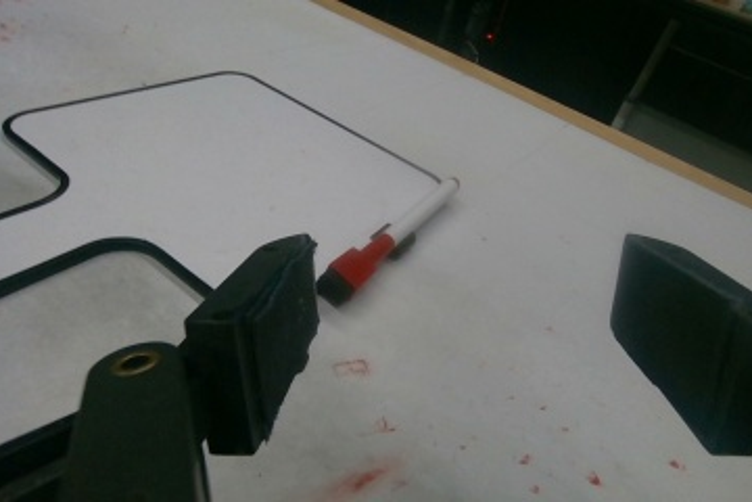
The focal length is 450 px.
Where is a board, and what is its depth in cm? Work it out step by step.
Location: (197, 147)
Opposite edges: (67, 179), (435, 179)
Apparent size = 435 − 67 = 368 px
True size ≈ 19.8 cm
Distance from the camera = focal length × true size ÷ apparent size = 450 × 19.8 ÷ 368 = 24.2 cm
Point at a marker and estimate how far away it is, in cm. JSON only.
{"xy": [391, 243], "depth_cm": 23.3}
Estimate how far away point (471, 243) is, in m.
0.262
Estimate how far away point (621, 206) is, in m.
0.338
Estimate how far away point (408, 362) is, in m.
0.190
